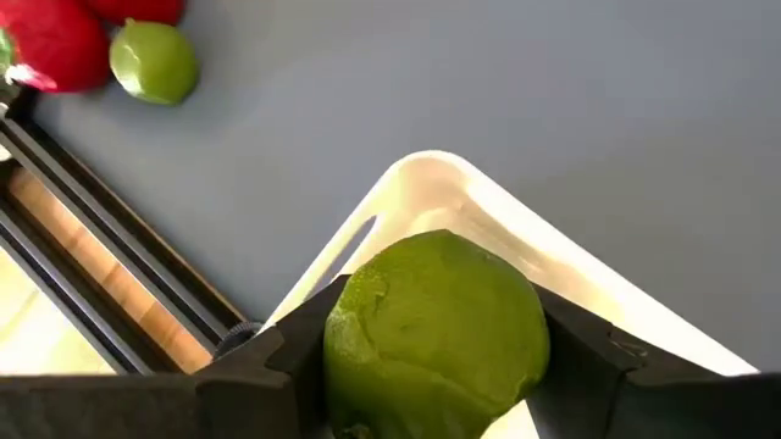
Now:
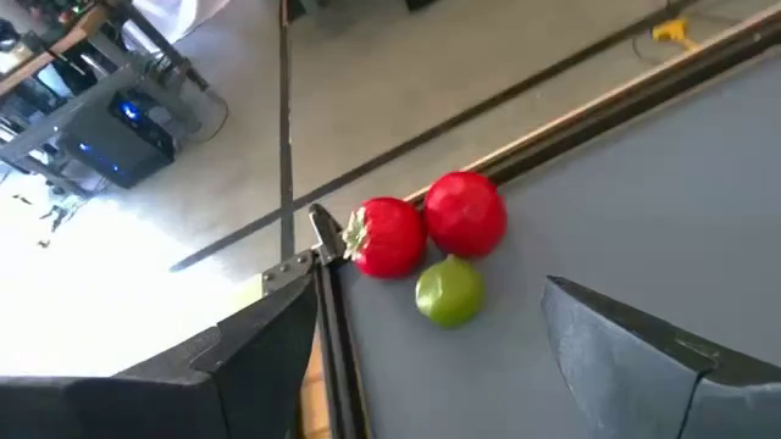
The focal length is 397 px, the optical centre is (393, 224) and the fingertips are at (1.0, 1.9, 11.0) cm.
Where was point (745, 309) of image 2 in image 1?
out of view
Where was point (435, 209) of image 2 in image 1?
out of view
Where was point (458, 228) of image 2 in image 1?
out of view
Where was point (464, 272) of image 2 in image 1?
[154, 30]
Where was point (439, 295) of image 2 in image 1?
[138, 61]
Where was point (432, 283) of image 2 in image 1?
[124, 55]
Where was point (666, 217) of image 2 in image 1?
out of view
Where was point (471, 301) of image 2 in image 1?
[179, 57]
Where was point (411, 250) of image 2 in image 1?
[85, 36]
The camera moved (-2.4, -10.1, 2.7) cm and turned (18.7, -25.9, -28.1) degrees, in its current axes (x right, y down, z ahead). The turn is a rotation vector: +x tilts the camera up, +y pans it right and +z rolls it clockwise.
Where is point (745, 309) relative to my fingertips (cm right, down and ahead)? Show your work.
Match in image 1: out of view, so can't triangulate
Depth by eye ≈ 24.5 cm
Right of the camera ≈ 22.0 cm
Down from the camera ≈ 5.3 cm
Offset = (right, down, depth) - fingertips = (22.0, 5.3, 24.5) - (1.0, 1.9, 11.0) = (21.0, 3.4, 13.5) cm
Would the fingertips close on that exact spot? no
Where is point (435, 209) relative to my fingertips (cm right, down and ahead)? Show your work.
Match in image 1: out of view, so can't triangulate
Depth by eye ≈ 32.2 cm
Right of the camera = (x - centre x) · depth / focal length = (435 - 393) · 32.2 / 397 = 3.4 cm
Down from the camera = (y - centre y) · depth / focal length = (209 - 224) · 32.2 / 397 = -1.2 cm
Offset = (right, down, depth) - fingertips = (3.4, -1.2, 32.2) - (1.0, 1.9, 11.0) = (2.4, -3.1, 21.2) cm
Would the fingertips close on that exact spot? no
